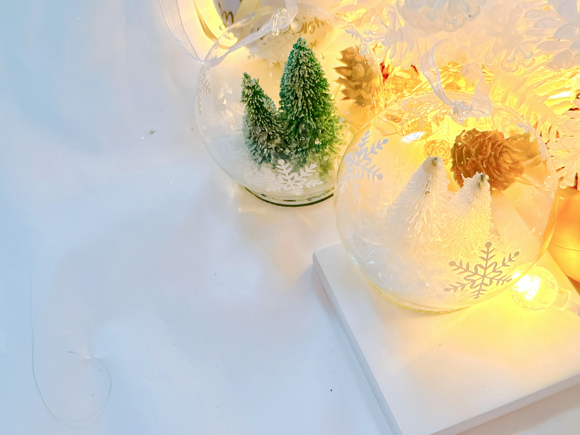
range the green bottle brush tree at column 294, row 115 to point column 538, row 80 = 4.6 inches
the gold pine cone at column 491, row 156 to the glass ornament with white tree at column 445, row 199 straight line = 1.3 inches
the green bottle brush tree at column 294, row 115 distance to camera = 13.5 inches
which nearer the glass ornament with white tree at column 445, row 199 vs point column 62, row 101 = The glass ornament with white tree at column 445, row 199
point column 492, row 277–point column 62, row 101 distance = 11.3 inches
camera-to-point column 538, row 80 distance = 13.2 inches
